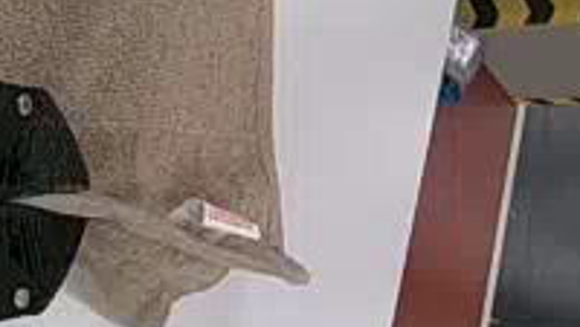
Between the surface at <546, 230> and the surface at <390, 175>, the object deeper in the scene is the surface at <546, 230>.
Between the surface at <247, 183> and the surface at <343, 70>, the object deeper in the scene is the surface at <343, 70>.
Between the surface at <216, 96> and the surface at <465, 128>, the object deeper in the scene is the surface at <465, 128>.
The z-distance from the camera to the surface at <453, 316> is 106 in.
